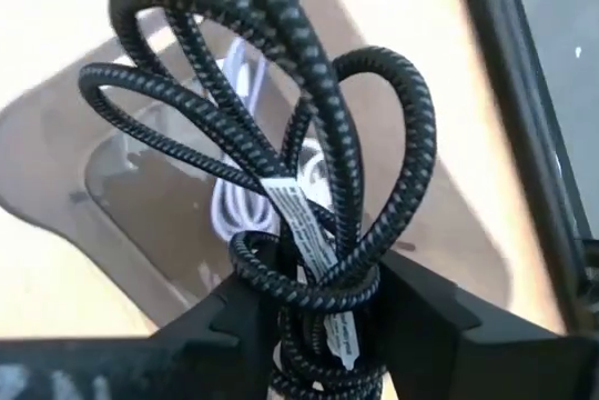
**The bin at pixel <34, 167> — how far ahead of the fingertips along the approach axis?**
around 7.1 centimeters

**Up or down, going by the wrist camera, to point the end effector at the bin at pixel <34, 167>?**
up

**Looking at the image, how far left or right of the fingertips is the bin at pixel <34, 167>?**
left: 13.4 centimeters

